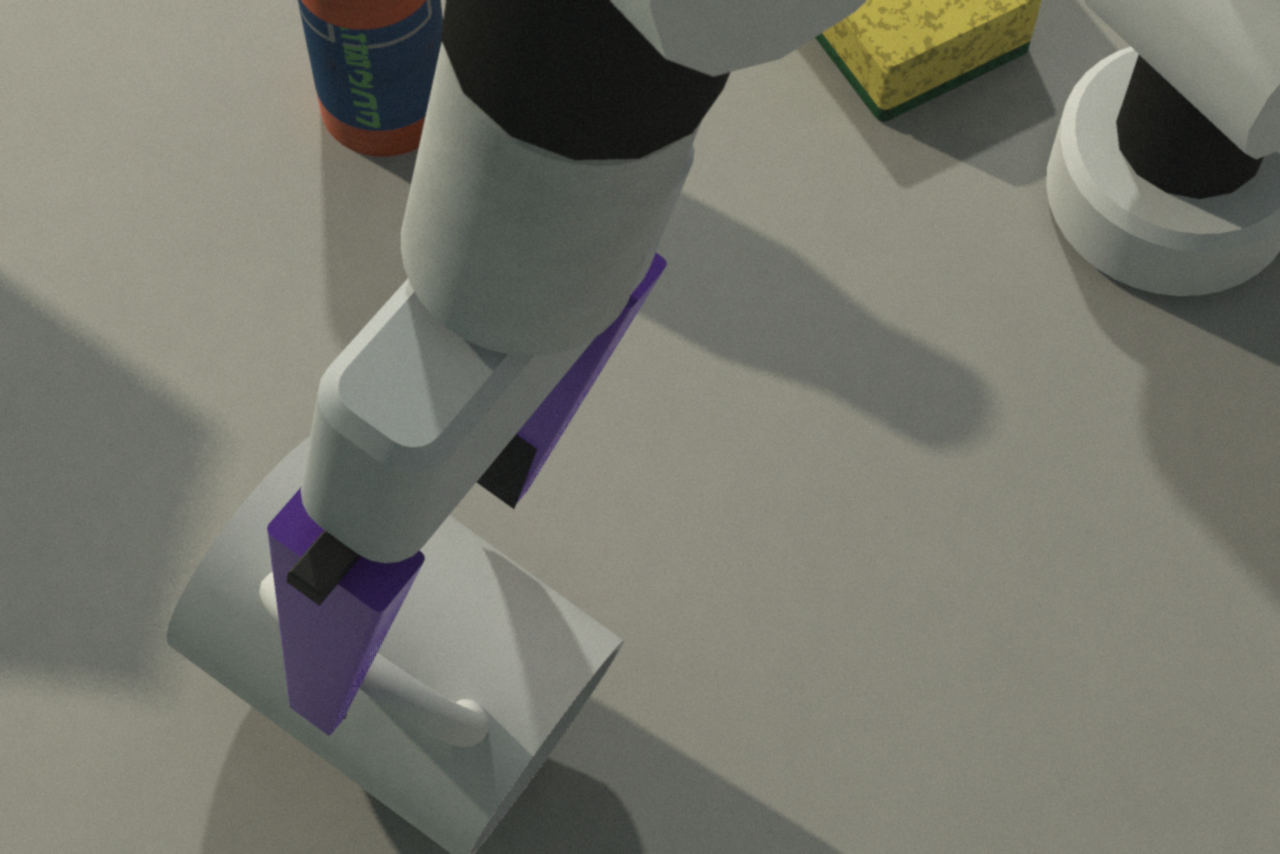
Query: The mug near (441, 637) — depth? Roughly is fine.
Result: 58 cm from the camera.
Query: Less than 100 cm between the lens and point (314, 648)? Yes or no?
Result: Yes
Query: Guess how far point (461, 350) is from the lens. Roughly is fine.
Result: Around 42 cm.
